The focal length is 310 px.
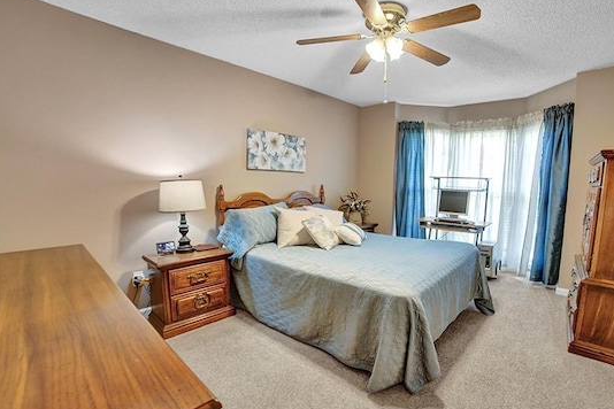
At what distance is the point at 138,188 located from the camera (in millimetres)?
2766

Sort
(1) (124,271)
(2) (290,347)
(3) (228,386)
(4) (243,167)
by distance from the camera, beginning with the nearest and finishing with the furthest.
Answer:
(3) (228,386) → (2) (290,347) → (1) (124,271) → (4) (243,167)

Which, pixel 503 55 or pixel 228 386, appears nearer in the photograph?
pixel 228 386

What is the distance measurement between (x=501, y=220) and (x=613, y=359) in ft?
7.85

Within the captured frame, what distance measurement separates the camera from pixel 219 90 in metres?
3.21

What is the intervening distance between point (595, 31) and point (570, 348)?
95.2 inches

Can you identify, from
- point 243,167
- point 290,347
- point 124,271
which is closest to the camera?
point 290,347

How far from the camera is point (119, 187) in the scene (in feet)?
8.74

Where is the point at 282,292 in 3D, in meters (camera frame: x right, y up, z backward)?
(-0.19, -0.71, -2.46)

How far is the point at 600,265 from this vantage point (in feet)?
6.63

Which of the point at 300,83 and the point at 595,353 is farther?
the point at 300,83

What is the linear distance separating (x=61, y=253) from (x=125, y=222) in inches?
36.7

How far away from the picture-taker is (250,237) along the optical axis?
2.92 m

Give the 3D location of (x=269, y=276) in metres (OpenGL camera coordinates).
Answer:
(-0.30, -0.60, -2.57)

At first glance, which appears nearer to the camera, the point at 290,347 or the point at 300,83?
the point at 290,347

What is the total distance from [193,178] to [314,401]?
7.42ft

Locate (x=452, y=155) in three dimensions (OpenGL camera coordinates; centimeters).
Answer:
(224, 75, -455)

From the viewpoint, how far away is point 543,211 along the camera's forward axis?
140 inches

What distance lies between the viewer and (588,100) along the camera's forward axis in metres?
3.00

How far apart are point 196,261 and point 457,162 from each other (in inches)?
153

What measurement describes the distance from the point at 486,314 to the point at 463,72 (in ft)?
8.21

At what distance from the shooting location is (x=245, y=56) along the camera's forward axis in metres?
3.08

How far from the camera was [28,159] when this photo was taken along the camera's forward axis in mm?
2276
